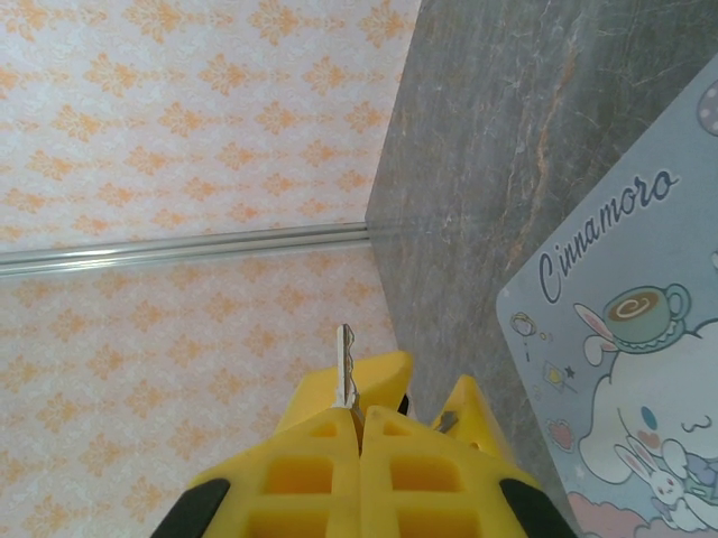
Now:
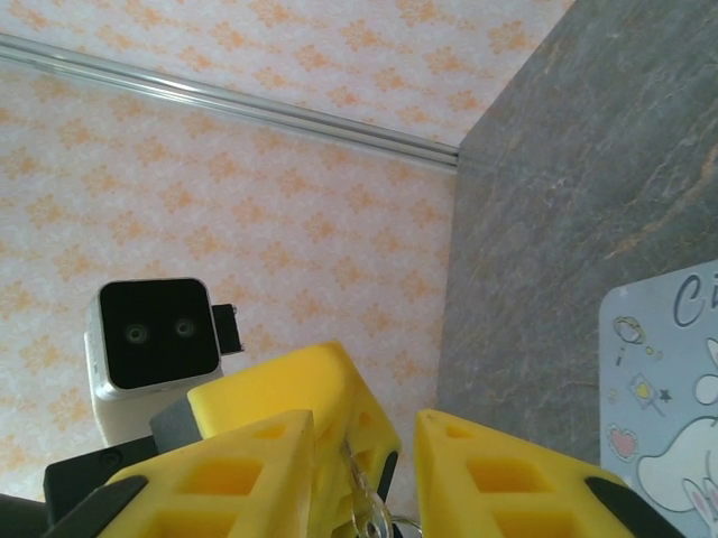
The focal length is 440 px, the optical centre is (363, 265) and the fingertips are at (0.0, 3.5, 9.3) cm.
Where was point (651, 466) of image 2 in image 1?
[588, 447]
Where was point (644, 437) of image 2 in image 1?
[573, 420]
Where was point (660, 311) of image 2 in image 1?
[535, 296]
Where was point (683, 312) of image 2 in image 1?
[550, 289]
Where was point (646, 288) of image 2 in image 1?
[519, 281]
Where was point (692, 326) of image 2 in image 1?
[560, 299]
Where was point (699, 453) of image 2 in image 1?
[613, 414]
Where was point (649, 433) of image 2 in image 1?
[574, 414]
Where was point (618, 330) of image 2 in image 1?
[516, 328]
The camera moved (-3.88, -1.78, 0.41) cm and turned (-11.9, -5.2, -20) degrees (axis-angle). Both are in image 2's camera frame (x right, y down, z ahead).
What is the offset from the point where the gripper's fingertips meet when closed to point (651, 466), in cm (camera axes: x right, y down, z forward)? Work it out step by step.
In image 1: (588, 447)
Lens distortion: small
Corrected for the turn = (588, 447) rotated by (11.9, 5.2, 20) degrees = (561, 423)
Disparity in x = 561 - 651 = -90 px
Pixels from centre = 561 - 363 = 198 px
Depth = (focal length * move right - pixels from centre * move ahead) / disparity = (440 * (-3.88) - 198 * 0.41) / (-90) = (-1707.2 - 81.18) / (-90) = -1788.38 / (-90) = 19.9 cm
Right of the camera ~ 13.2 cm
Down from the camera ~ 9.2 cm
From the fingertips = (right, down, depth) - fingertips = (13.2, 9.2, 19.9) - (0.0, 3.5, 9.3) = (13.2, 5.7, 10.6) cm
Between the fingers? no
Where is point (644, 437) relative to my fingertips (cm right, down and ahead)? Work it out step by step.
In image 1: (573, 420)
Lens distortion: small
Corrected for the turn = (573, 420) rotated by (11.9, 5.2, 20) degrees = (558, 395)
Disparity in x = 558 - 644 = -86 px
Pixels from centre = 558 - 363 = 195 px
Depth = (focal length * move right - pixels from centre * move ahead) / disparity = (440 * (-3.88) - 195 * 0.41) / (-86) = (-1707.2 - 79.95) / (-86) = -1787.15 / (-86) = 20.8 cm
Right of the camera ~ 13.5 cm
Down from the camera ~ 8.3 cm
From the fingertips = (right, down, depth) - fingertips = (13.5, 8.3, 20.8) - (0.0, 3.5, 9.3) = (13.5, 4.8, 11.5) cm
Between the fingers? no
